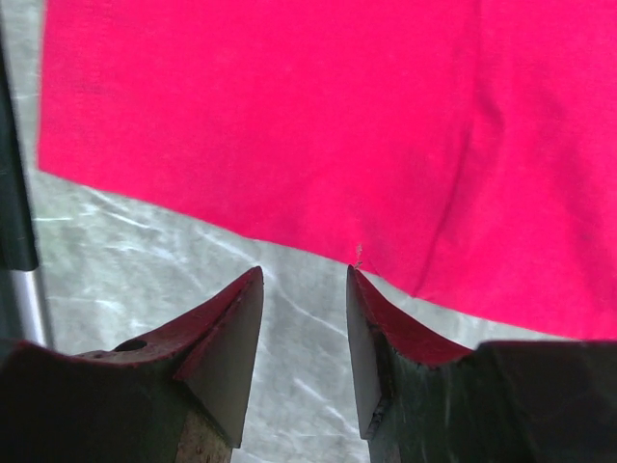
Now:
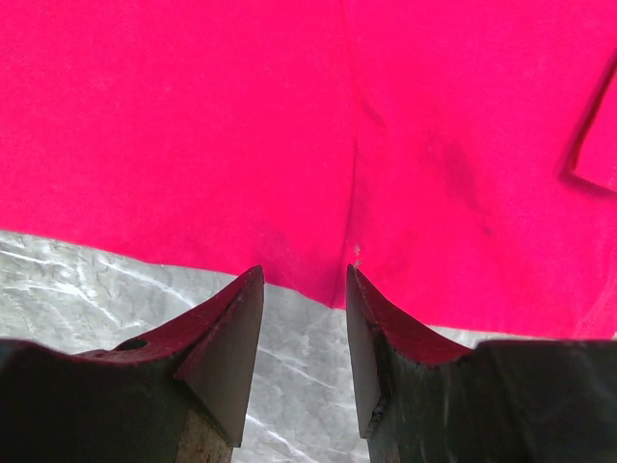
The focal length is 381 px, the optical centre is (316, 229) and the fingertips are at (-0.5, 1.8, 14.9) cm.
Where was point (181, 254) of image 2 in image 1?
[275, 231]
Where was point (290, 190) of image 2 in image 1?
[392, 179]
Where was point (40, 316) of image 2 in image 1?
[134, 276]
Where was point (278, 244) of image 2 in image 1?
[370, 230]
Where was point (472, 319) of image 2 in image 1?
[550, 323]
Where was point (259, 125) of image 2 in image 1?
[372, 113]
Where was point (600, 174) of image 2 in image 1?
out of view
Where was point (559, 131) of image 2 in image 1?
out of view
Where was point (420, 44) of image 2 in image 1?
[552, 40]
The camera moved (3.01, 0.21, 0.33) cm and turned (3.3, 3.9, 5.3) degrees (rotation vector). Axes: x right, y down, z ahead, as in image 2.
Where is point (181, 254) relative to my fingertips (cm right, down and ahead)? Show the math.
Same point in image 1: (275, 231)
Lens distortion: small
Corrected for the turn = (275, 231) rotated by (-3.3, -3.9, -5.3) degrees = (250, 258)
Shift in x = 250 - 181 = 69 px
Pixels from centre = 250 - 316 = -66 px
Depth = (focal length * move right - pixels from centre * move ahead) / shift = (381 * 3.01 - (-66) * 0.33) / 69 = (1146.81 - (-21.78)) / 69 = 1168.59 / 69 = 16.9 cm
Right of the camera = (x - centre x) * depth / focal length = (181 - 316) * 16.9 / 381 = -6.0 cm
Down from the camera = (y - centre y) * depth / focal length = (254 - 229) * 16.9 / 381 = 1.1 cm
From the fingertips = (right, down, depth) - fingertips = (-6.0, 1.1, 16.9) - (-0.5, 1.8, 14.9) = (-5.5, -0.7, 2.0) cm
If I closed now, would that point be between the fingertips? no
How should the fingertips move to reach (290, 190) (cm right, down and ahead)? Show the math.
Same point in image 1: (392, 179)
Lens distortion: small
Corrected for the turn = (392, 179) rotated by (-3.3, -3.9, -5.3) degrees = (361, 196)
Shift in x = 361 - 290 = 71 px
Pixels from centre = 361 - 316 = 45 px
Depth = (focal length * move right - pixels from centre * move ahead) / shift = (381 * 3.01 - 45 * 0.33) / 71 = (1146.81 - 14.85) / 71 = 1131.96 / 71 = 15.9 cm
Right of the camera = (x - centre x) * depth / focal length = (290 - 316) * 15.9 / 381 = -1.1 cm
Down from the camera = (y - centre y) * depth / focal length = (190 - 229) * 15.9 / 381 = -1.6 cm
From the fingertips = (right, down, depth) - fingertips = (-1.1, -1.6, 15.9) - (-0.5, 1.8, 14.9) = (-0.6, -3.4, 1.0) cm
If I closed now, would that point be between the fingertips? no
